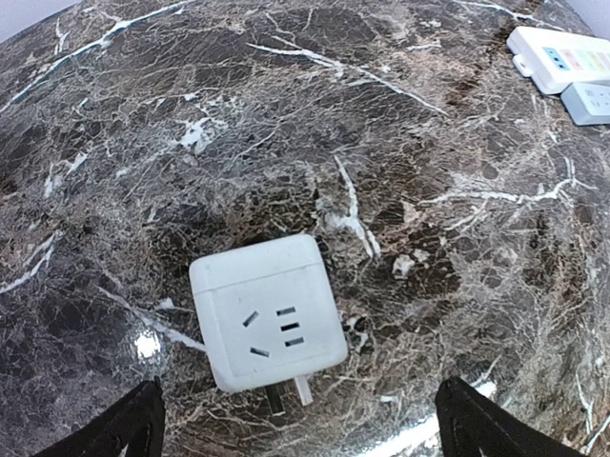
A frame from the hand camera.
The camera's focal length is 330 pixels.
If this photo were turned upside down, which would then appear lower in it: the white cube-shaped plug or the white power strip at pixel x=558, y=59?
The white power strip
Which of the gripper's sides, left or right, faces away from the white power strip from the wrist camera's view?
Left
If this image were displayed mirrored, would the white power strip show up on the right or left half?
Left
